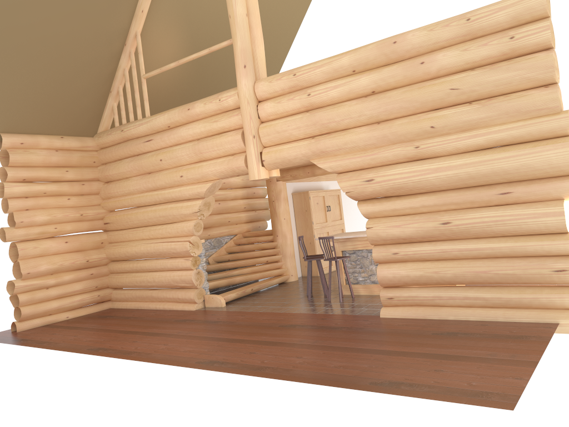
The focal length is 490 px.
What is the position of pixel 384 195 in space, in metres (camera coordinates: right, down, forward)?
(1.65, -0.29, 8.10)

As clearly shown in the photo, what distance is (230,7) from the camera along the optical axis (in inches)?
374

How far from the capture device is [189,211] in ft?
35.6

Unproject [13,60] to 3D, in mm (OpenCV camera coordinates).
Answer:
(-5583, -3149, 10135)

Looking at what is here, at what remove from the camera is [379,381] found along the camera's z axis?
5259 millimetres

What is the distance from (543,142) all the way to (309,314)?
187 inches

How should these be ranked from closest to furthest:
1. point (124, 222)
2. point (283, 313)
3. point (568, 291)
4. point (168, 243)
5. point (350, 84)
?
point (568, 291) → point (350, 84) → point (283, 313) → point (168, 243) → point (124, 222)

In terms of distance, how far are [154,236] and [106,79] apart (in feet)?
13.2

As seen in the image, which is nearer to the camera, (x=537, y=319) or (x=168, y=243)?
(x=537, y=319)

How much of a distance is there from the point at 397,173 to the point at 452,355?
307cm

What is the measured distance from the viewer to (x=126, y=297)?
40.3 feet

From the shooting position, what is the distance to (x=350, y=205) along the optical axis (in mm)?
16925

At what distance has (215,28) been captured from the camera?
44.1 ft

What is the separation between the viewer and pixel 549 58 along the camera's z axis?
6.51m

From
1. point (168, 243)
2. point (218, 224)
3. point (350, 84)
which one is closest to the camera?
point (350, 84)

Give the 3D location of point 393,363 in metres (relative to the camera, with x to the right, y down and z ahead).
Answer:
(1.27, 1.76, 5.77)

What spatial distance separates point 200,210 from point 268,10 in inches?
280

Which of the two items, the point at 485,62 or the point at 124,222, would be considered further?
the point at 124,222

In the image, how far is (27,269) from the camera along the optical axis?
11.0 m

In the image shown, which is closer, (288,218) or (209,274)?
(209,274)

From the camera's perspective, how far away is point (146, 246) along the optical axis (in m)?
11.6

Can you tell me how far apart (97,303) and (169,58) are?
6583 millimetres

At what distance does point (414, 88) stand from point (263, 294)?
20.6 feet
